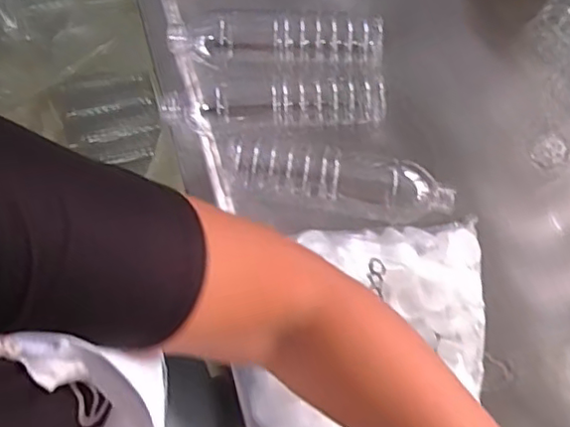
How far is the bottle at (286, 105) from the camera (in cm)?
58.0
